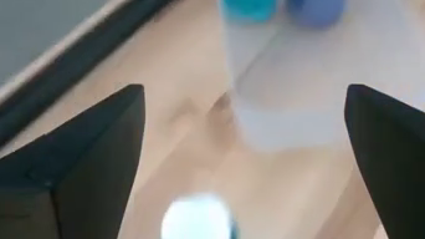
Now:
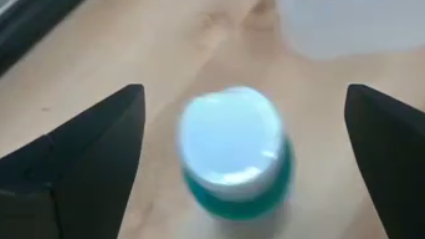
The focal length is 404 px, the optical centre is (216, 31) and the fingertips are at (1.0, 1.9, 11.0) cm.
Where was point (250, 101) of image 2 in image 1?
[210, 208]
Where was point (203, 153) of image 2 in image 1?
out of view
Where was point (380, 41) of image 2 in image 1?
[311, 141]
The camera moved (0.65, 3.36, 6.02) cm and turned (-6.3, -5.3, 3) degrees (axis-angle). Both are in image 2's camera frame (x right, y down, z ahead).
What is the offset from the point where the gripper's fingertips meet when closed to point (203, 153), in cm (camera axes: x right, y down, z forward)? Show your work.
Match in image 1: out of view, so can't triangulate
Estimated depth ≈ 12.9 cm
Right of the camera = (x − centre x) × depth ÷ focal length = (203 − 216) × 12.9 ÷ 404 = -0.4 cm
Down from the camera = (y − centre y) × depth ÷ focal length = (153 − 31) × 12.9 ÷ 404 = 3.9 cm
Offset = (right, down, depth) − fingertips = (-0.4, 3.9, 12.9) − (1.0, 1.9, 11.0) = (-1.4, 2.0, 1.9) cm
Between the fingers? no
